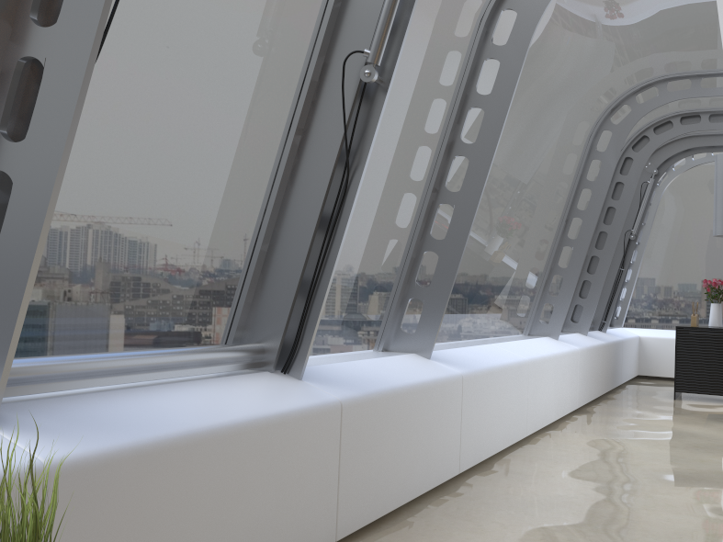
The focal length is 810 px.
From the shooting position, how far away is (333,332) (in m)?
4.31

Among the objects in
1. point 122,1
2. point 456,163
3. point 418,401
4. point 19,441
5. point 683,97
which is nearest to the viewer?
point 19,441

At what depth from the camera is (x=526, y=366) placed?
6.07 m

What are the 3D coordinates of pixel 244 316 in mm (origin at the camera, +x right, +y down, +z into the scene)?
(-491, 192, 3448)

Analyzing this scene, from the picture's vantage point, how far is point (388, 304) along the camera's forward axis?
15.9 ft

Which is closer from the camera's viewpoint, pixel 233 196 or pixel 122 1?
pixel 122 1

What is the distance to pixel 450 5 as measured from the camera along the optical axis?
431 cm

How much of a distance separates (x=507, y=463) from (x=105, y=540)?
3639mm

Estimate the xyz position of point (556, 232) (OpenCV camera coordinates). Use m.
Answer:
(1.89, -0.37, 7.86)

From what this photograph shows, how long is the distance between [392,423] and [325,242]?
0.98 metres

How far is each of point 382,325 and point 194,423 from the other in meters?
2.41

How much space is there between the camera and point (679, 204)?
11809mm

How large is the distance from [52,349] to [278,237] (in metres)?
1.10

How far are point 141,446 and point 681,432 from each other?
5.86 meters

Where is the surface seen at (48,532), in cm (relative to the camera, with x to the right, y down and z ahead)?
(-33, 28, 87)

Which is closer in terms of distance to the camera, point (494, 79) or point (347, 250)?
point (347, 250)

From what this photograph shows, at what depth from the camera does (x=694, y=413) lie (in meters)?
8.24

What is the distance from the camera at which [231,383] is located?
3.08 metres

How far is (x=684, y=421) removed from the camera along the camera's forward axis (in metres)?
7.67

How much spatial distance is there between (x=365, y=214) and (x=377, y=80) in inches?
40.8

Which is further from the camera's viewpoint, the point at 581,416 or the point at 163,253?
the point at 581,416

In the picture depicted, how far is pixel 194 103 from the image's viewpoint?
282 centimetres

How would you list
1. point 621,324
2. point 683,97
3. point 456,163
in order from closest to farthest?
point 456,163 → point 683,97 → point 621,324
